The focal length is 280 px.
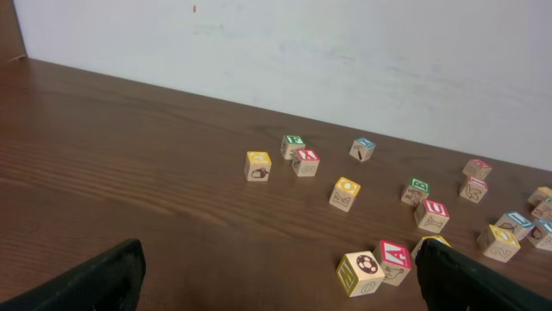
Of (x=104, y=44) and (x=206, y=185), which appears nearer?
(x=206, y=185)

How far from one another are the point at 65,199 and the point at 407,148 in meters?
0.59

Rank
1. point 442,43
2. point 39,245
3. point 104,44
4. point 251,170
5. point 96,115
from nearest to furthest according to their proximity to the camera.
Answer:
point 39,245, point 251,170, point 96,115, point 442,43, point 104,44

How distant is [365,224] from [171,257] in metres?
0.24

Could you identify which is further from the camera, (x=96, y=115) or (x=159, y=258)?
(x=96, y=115)

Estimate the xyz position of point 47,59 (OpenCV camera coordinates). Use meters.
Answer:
(-0.485, -0.203, 0.581)

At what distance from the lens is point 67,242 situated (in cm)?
25.8

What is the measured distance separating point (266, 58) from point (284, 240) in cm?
37.8

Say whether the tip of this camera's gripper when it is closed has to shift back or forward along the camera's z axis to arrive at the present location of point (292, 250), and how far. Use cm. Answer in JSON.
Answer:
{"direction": "forward", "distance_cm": 20.9}

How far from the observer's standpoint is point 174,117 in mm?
499

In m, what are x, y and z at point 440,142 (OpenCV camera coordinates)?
(0.368, -0.029, 0.633)

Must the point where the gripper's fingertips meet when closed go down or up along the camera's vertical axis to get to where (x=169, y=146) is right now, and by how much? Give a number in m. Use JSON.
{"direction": "up", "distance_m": 0.048}

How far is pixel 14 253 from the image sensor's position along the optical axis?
0.784 ft

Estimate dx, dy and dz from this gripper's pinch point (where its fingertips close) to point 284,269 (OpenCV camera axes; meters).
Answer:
(0.007, 0.080, 0.187)

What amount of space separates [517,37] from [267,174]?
532mm

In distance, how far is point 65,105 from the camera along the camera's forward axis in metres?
0.46

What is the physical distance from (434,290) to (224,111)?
51.9 cm

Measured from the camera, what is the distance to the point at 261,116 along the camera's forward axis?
577 mm

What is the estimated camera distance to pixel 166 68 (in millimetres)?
578

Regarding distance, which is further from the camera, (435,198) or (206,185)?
(435,198)

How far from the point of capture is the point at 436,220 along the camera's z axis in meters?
0.37

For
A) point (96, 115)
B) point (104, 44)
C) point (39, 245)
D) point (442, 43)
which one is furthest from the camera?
point (104, 44)

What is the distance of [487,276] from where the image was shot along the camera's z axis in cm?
6.8

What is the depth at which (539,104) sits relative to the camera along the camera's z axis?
57.6 centimetres

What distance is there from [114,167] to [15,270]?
5.96 inches

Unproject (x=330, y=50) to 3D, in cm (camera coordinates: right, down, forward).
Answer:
(10.2, -20.4, 54.2)

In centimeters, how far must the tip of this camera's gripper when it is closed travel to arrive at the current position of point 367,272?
20.2
